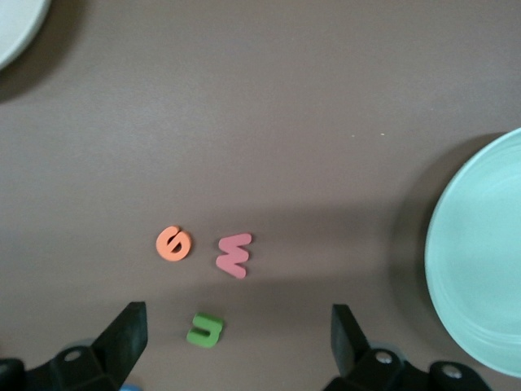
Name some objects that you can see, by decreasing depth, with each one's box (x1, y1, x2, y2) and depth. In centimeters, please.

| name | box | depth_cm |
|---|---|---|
| blue object | [425, 129, 521, 377] | 25.0 |
| pink foam letter | [216, 233, 252, 279] | 24.8 |

